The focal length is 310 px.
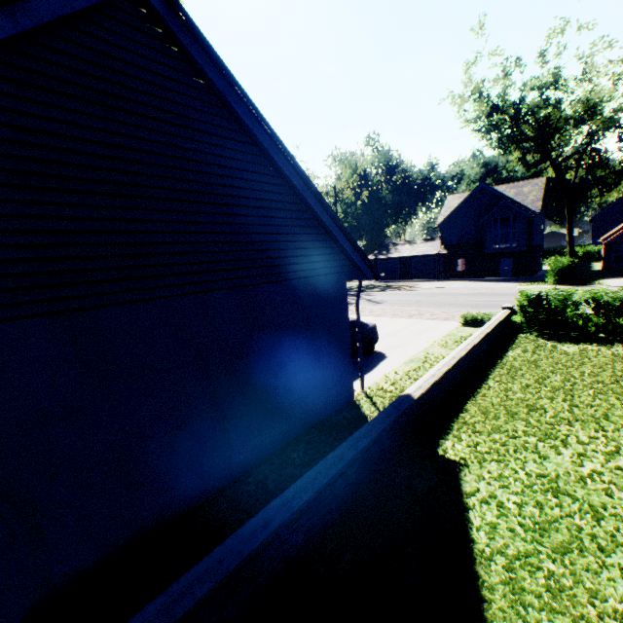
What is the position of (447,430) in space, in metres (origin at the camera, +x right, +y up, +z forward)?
(2.91, -2.55, 6.67)

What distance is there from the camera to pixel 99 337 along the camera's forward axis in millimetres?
4078

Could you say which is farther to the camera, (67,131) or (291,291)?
(291,291)

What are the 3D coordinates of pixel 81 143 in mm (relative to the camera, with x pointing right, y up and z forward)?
(-2845, 2075, 3850)

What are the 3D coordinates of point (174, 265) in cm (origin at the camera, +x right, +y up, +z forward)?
(-210, 71, 478)

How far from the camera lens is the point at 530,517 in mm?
4441

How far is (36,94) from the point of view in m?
3.52

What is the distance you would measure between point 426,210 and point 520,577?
3100 inches

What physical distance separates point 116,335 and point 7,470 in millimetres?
1794

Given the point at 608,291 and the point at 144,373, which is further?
the point at 608,291

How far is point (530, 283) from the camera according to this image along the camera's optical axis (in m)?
28.5

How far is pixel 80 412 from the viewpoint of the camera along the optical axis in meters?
3.95

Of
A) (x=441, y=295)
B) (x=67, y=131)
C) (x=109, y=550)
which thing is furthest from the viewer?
(x=441, y=295)

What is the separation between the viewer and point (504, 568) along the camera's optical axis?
3752 mm

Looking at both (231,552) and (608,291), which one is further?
(608,291)

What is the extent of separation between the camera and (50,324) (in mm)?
3695

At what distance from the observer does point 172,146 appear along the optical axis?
468cm

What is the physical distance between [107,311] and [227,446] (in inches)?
122

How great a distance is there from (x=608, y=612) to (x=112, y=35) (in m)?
8.77

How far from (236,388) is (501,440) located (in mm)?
5283

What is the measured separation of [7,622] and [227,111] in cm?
745

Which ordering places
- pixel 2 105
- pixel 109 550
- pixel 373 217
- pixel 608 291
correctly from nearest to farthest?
pixel 2 105
pixel 109 550
pixel 608 291
pixel 373 217

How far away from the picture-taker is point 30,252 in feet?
11.6
